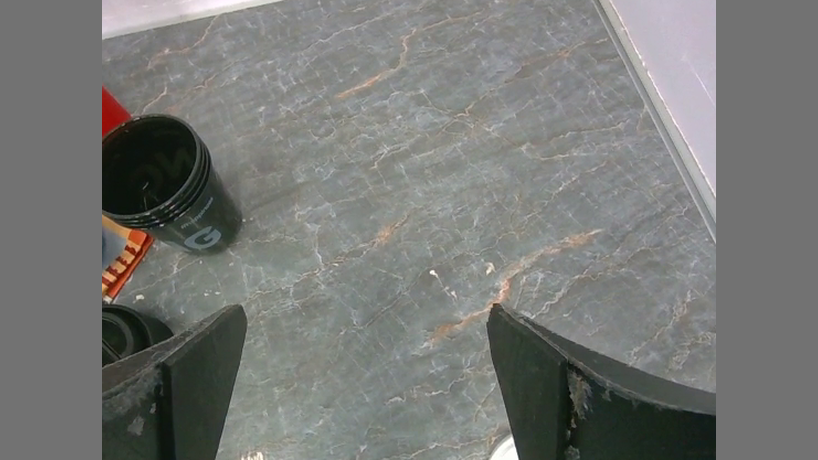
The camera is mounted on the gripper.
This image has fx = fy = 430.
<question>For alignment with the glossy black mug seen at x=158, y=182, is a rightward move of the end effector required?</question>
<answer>No.</answer>
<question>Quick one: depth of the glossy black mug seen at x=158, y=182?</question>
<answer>0.367 m.</answer>
